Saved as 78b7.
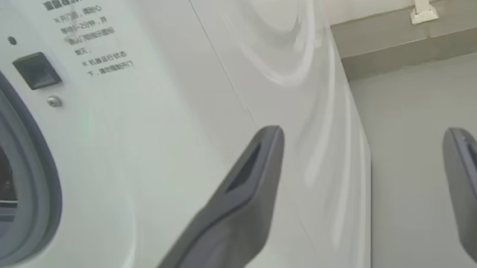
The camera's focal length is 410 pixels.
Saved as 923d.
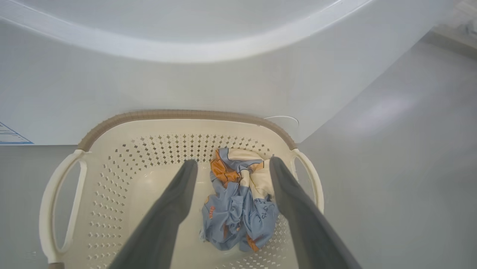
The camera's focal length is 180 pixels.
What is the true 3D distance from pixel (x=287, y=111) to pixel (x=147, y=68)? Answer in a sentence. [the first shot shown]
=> My estimate is 160 mm.
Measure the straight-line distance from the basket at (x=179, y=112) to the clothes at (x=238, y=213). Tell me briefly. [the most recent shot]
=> approx 157 mm
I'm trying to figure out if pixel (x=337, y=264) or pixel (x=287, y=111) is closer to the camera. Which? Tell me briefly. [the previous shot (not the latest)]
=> Looks like pixel (x=287, y=111).
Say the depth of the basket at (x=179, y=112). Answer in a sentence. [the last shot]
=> It's roughly 242 mm from the lens.
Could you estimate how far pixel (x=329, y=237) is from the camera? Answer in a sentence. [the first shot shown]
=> It's 409 mm away.
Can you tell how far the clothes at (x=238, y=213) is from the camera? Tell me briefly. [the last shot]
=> Looks like 249 mm.
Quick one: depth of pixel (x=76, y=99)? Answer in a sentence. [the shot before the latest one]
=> Its depth is about 274 mm.
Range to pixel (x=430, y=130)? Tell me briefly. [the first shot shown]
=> Looks like 699 mm.
